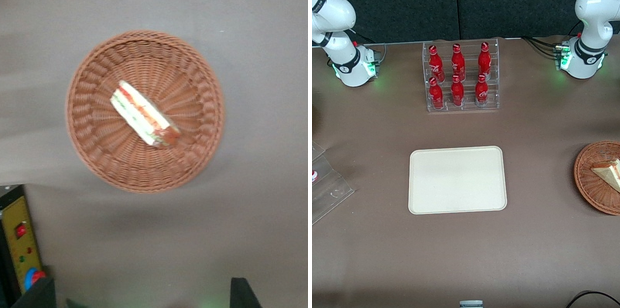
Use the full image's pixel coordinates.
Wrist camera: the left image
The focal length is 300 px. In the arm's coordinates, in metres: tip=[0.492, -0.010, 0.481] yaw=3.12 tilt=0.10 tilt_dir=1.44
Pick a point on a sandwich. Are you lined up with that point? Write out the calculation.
Sandwich: at (145, 114)
Where the gripper would land: (162, 150)
Offset right in the picture ≈ -0.028 m
Offset up in the picture ≈ 0.075 m
Picture right, in the arm's axes = (cos(yaw), sin(yaw)) = (cos(3.12), sin(3.12)) = (-1.000, 0.022)
Picture up, in the arm's axes = (-sin(yaw), cos(yaw)) = (-0.022, -1.000)
Move = offset right × picture right + offset up × picture up = -0.028 × (-1.000, 0.022) + 0.075 × (-0.022, -1.000) = (0.026, -0.076) m
New position = tip + move = (0.492, -0.010) + (0.026, -0.076) = (0.518, -0.086) m
Length of the move = √(0.026² + (-0.076)²) = 0.080 m
Lined up (within 0.02 m)? 0.080 ≥ 0.02, so no
